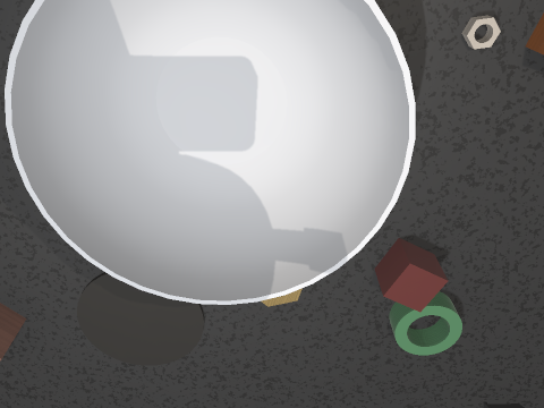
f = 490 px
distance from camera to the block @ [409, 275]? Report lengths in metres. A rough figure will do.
0.33 metres
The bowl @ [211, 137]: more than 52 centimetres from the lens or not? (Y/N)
N
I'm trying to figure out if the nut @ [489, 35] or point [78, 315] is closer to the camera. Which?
The nut @ [489, 35]
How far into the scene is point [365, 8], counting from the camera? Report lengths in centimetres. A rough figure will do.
22 centimetres
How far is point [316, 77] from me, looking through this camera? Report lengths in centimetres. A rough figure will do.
29 centimetres
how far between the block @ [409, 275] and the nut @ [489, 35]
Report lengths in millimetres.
156 millimetres
